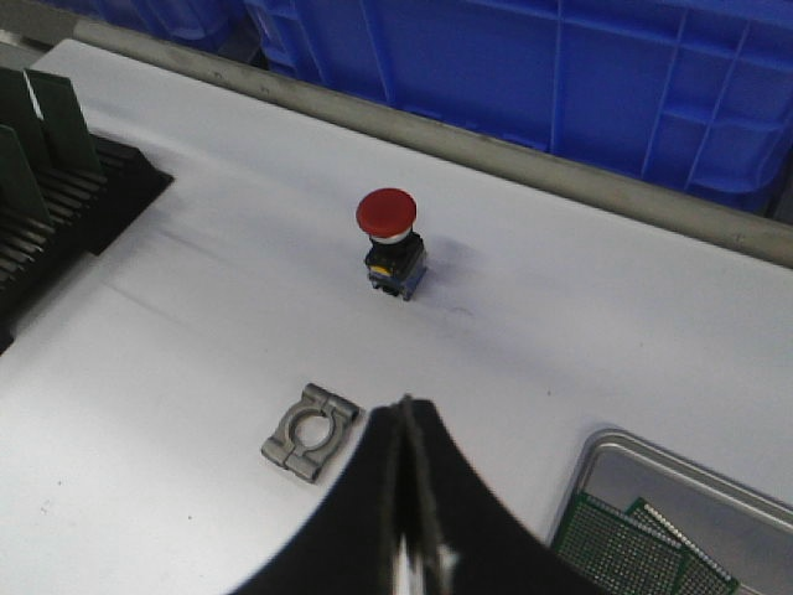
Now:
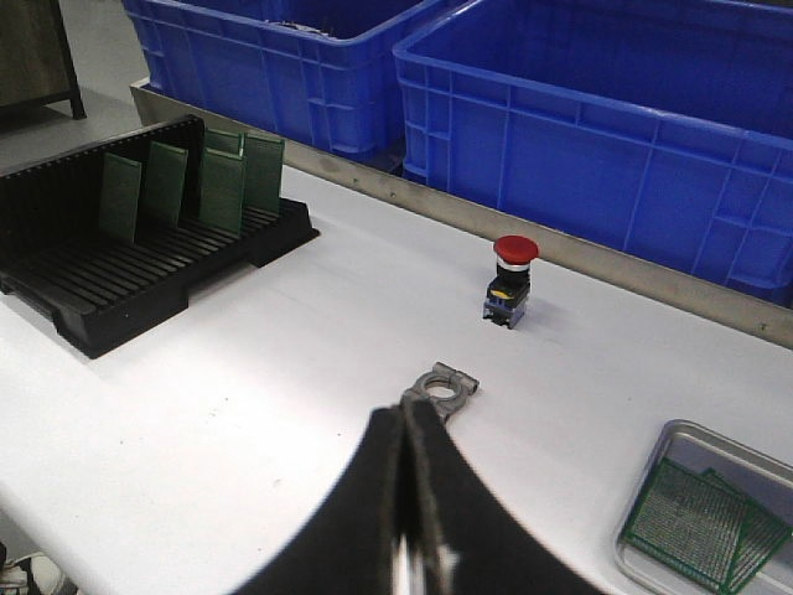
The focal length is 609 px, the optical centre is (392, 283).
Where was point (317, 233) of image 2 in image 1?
[170, 179]
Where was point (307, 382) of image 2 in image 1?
[154, 437]
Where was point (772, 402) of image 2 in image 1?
[738, 364]
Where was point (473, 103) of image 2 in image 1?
out of view
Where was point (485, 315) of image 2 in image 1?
[373, 285]
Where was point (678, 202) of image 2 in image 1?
[611, 92]
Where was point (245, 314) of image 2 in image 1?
[82, 337]
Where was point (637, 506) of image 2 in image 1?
hidden
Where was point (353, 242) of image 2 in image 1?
[215, 184]
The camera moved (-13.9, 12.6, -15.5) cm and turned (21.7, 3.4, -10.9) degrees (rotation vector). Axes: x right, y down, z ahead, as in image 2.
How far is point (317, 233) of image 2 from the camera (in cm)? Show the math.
Match in image 1: (170, 179)
Lens distortion: small
Without the rotation = (170, 179) rotated by (-21.7, -3.4, 10.9) degrees = (131, 366)
Disparity in x = 131 − 317 = -186 px
Pixels from centre = 131 − 392 = -261 px
Depth = (focal length × move right − pixels from centre × move ahead) / disparity = (609 × (-13.9) − (-261) × (-15.5)) / (-186) = (-8465.1 − 4045.5) / (-186) = -12510.6 / (-186) = 67.3 cm
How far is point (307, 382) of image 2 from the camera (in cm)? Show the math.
Match in image 1: (154, 437)
Lens distortion: small
Without the rotation = (154, 437) rotated by (-21.7, -3.4, 10.9) degrees = (8, 664)
Disparity in x = 8 − 307 = -299 px
Pixels from centre = 8 − 392 = -384 px
Depth = (focal length × move right − pixels from centre × move ahead) / disparity = (609 × (-13.9) − (-384) × (-15.5)) / (-299) = (-8465.1 − 5952) / (-299) = -14417.1 / (-299) = 48.2 cm
